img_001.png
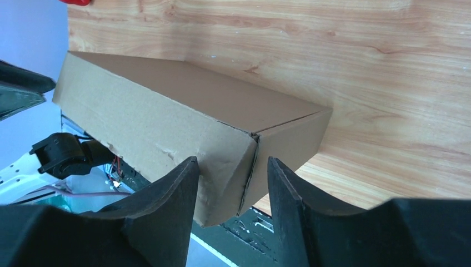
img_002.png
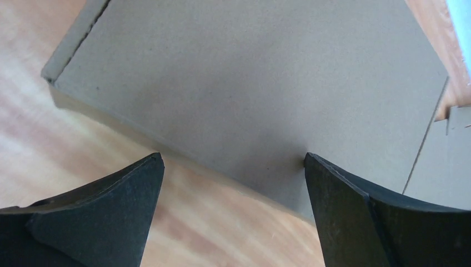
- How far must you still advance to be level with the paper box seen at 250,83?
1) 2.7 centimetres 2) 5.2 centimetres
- 1
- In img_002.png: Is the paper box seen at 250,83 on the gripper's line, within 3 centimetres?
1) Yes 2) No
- 2
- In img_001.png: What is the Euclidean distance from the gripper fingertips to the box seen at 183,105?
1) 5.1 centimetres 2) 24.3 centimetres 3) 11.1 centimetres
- 1
